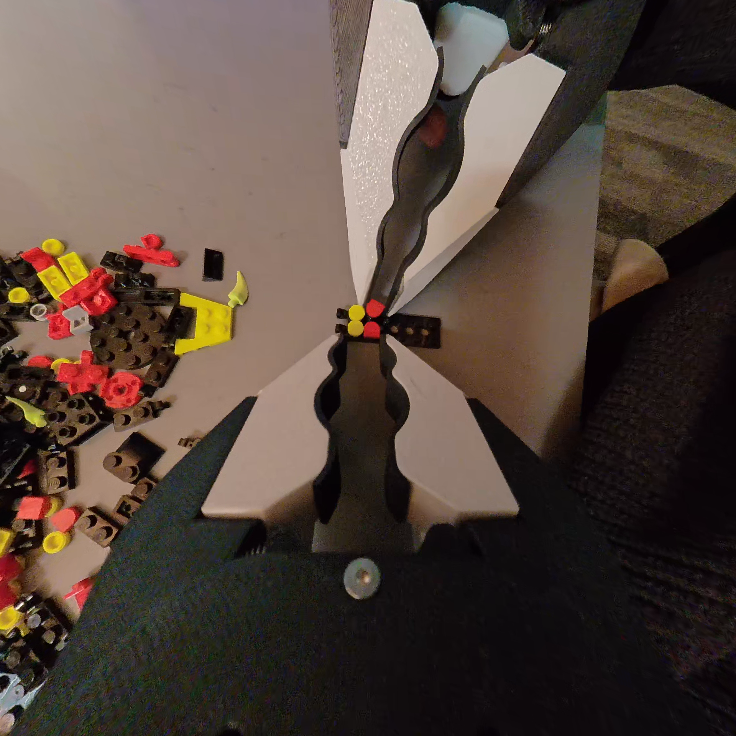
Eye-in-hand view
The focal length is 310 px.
The distance from the camera to the small assembly at (364, 322) is 6.1 inches.
The distance between the lens and the yellow wedge plate at (207, 322) is 5.8 inches.
The black round plate at (127, 338) sits deeper in the scene than point (704, 549), by 2.1 inches.
Along the camera's viewing axis, the pale table at (159, 119) is 6.9 inches out.
